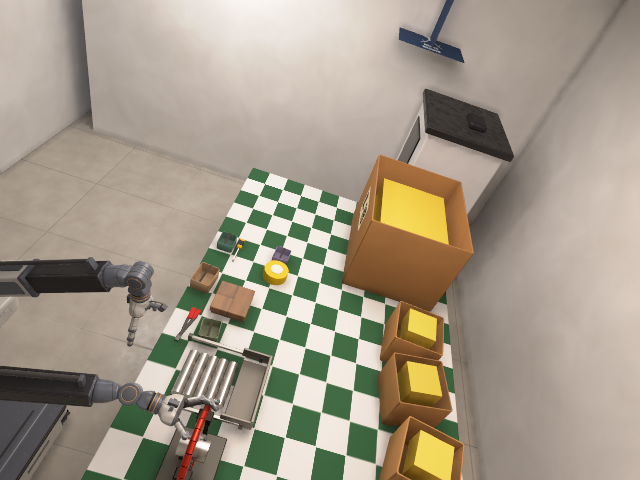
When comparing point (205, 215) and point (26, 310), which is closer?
point (26, 310)

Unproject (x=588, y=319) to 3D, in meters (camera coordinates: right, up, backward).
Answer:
(1.284, -0.380, -2.023)

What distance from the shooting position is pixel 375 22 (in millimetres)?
2852

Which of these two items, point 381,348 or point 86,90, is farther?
point 86,90

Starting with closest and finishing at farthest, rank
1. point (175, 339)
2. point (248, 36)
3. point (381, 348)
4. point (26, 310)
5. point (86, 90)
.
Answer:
1. point (175, 339)
2. point (381, 348)
3. point (26, 310)
4. point (248, 36)
5. point (86, 90)

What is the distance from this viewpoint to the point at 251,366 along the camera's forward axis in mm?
1716

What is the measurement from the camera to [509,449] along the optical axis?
7.494ft

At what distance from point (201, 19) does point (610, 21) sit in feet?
8.83

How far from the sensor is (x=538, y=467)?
2.04 m

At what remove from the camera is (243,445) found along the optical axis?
4.922 feet

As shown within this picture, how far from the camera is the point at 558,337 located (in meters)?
2.19

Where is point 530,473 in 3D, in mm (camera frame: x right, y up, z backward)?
(1032, -1145, -2074)

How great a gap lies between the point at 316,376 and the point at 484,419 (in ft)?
4.66

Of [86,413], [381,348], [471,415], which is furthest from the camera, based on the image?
[471,415]

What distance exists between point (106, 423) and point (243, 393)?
97.1 centimetres

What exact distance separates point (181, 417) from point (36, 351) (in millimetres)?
1279

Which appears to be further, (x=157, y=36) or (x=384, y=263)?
(x=157, y=36)

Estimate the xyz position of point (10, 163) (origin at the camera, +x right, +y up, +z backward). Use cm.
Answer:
(-232.3, 57.4, -317.5)

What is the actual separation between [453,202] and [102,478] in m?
2.04

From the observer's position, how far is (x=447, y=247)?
1939 millimetres

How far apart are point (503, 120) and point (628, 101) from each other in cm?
94.8

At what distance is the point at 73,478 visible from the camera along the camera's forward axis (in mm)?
1917

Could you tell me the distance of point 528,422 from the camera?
2.21 m
